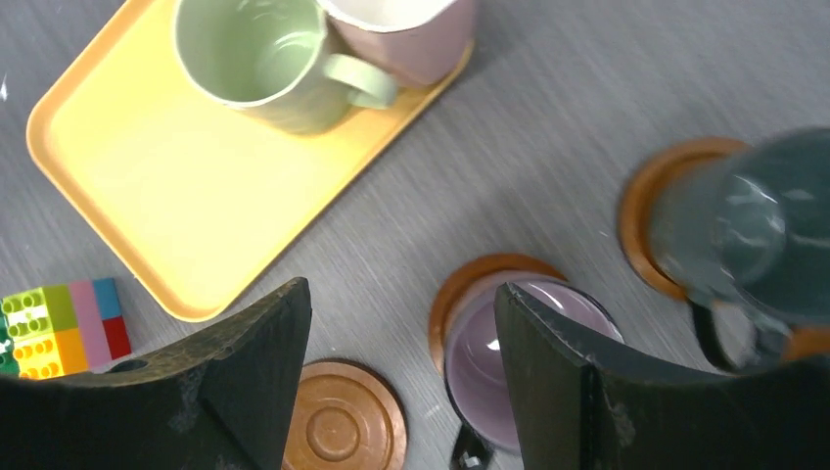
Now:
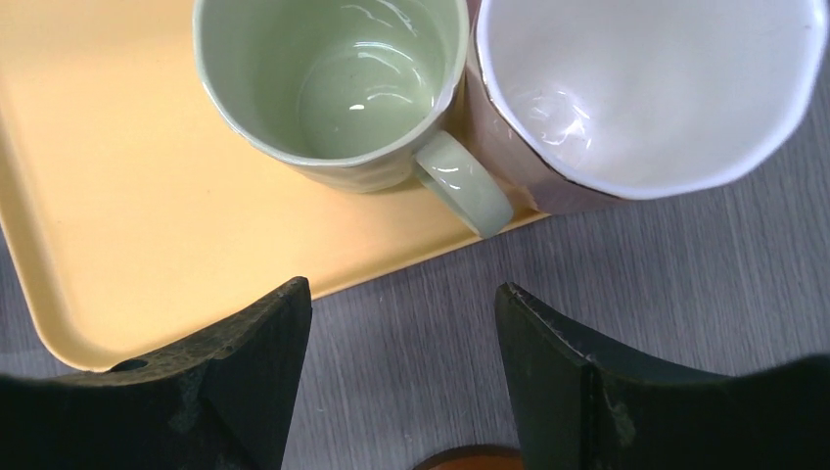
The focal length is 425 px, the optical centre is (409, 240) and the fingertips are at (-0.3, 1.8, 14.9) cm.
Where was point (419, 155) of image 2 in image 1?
[324, 71]
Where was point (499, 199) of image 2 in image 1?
[383, 75]
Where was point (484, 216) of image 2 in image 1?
[377, 90]
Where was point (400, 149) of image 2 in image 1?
[310, 71]
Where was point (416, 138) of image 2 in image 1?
[315, 61]
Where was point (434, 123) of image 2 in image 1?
[322, 49]
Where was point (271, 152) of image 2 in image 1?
[232, 103]
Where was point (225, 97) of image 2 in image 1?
[199, 78]
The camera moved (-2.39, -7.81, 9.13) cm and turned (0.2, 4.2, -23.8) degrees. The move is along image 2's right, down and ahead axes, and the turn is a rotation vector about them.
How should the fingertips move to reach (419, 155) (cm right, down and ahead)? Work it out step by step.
Match in image 1: (324, 71)
Lens distortion: small
With the camera's turn undone = (324, 71) rotated by (-0.2, -4.2, 23.8) degrees = (369, 44)
Parallax in y = 44 − 155 = -111 px
Pixels from centre = 44 − 240 = -196 px
Depth = (focal length × move down − pixels from centre × move ahead) / parallax = (425 × (-7.81) − (-196) × 9.13) / (-111) = (-3319.25 − (-1789.48)) / (-111) = -1529.77 / (-111) = 13.8 cm
Right of the camera = (x − centre x) × depth / focal length = (419 − 409) × 13.8 / 425 = 0.3 cm
Down from the camera = (y − centre y) × depth / focal length = (155 − 240) × 13.8 / 425 = -2.8 cm
Offset = (right, down, depth) − fingertips = (0.3, -2.8, 13.8) − (-0.3, 1.8, 14.9) = (0.6, -4.6, -1.1) cm
Would closing now pinch that exact spot? no
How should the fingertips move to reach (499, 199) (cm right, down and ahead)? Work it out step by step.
Match in image 1: (383, 75)
Lens distortion: small
With the camera's turn undone = (383, 75) rotated by (-0.2, -4.2, 23.8) degrees = (421, 74)
Parallax in y = 74 − 199 = -125 px
Pixels from centre = 74 − 240 = -166 px
Depth = (focal length × move down − pixels from centre × move ahead) / parallax = (425 × (-7.81) − (-166) × 9.13) / (-125) = (-3319.25 − (-1515.58)) / (-125) = -1803.67 / (-125) = 14.4 cm
Right of the camera = (x − centre x) × depth / focal length = (499 − 409) × 14.4 / 425 = 3.0 cm
Down from the camera = (y − centre y) × depth / focal length = (199 − 240) × 14.4 / 425 = -1.4 cm
Offset = (right, down, depth) − fingertips = (3.0, -1.4, 14.4) − (-0.3, 1.8, 14.9) = (3.3, -3.2, -0.5) cm
Would closing now pinch that exact spot? no
